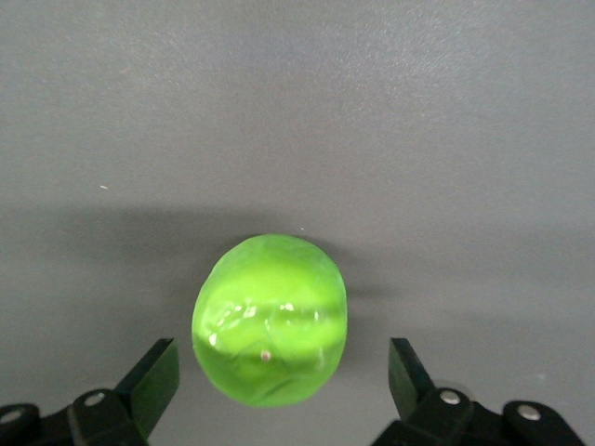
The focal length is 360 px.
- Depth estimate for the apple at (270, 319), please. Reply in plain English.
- Relative to the camera, the apple at (270, 319) sits at a depth of 14.4 cm.
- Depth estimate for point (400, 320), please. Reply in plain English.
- Relative to the camera, point (400, 320) sits at a depth of 21.8 cm.
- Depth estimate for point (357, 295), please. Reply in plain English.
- Relative to the camera, point (357, 295) sits at a depth of 21.4 cm.
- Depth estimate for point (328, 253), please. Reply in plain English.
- Relative to the camera, point (328, 253) sits at a depth of 20.9 cm.
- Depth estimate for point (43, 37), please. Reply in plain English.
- Relative to the camera, point (43, 37) sits at a depth of 18.3 cm.
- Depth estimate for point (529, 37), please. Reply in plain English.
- Relative to the camera, point (529, 37) sits at a depth of 18.4 cm.
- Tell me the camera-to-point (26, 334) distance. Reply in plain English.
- The distance between the lens and point (26, 334) is 21.9 cm.
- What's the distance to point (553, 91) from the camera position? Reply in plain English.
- The depth of point (553, 91) is 19.0 cm.
